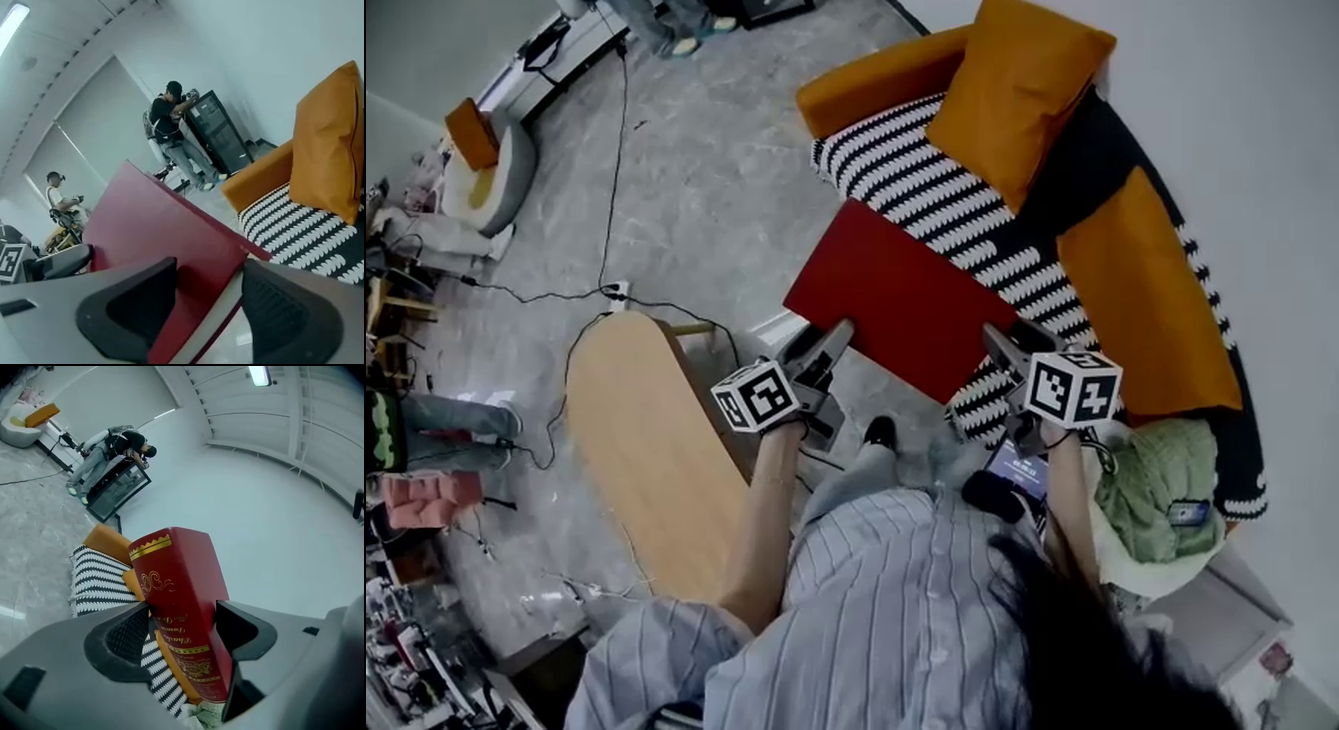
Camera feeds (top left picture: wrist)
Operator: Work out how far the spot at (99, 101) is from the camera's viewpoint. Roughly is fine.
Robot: 2.61 m
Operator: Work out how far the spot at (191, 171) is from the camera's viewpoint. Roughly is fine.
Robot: 2.15 m
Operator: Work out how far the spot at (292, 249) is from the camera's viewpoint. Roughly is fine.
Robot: 0.49 m
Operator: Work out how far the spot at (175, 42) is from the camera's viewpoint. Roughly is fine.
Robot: 2.02 m
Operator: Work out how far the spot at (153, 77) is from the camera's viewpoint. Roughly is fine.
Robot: 2.29 m
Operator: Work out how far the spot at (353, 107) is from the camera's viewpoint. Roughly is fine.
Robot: 0.33 m
